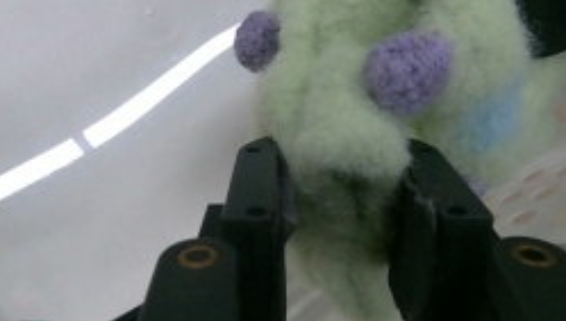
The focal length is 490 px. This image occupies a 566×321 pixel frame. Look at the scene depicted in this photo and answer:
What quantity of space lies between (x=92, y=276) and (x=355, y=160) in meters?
0.114

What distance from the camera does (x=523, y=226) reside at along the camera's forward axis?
0.519 ft

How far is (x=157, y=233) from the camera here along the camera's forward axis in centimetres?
17.7

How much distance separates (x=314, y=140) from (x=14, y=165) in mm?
120

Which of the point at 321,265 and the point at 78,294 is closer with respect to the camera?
the point at 321,265

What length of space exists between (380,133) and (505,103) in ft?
0.119

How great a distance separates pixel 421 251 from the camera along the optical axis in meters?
0.080

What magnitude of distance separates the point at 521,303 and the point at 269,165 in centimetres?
4.8

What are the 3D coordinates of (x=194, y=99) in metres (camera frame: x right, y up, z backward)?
(-0.034, 0.024, -0.192)

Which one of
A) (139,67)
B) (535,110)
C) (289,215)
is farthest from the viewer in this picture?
(139,67)

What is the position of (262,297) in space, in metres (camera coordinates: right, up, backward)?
(-0.003, -0.021, -0.077)

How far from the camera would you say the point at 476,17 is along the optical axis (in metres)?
0.091

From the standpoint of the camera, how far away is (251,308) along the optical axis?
0.254 feet

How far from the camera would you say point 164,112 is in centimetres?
18.6

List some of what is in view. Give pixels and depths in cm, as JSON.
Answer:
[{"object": "sock", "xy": [348, 176], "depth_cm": 9.3}]

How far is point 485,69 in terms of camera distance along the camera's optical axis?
0.096 m

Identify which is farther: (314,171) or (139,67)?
(139,67)

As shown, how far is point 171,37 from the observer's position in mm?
193
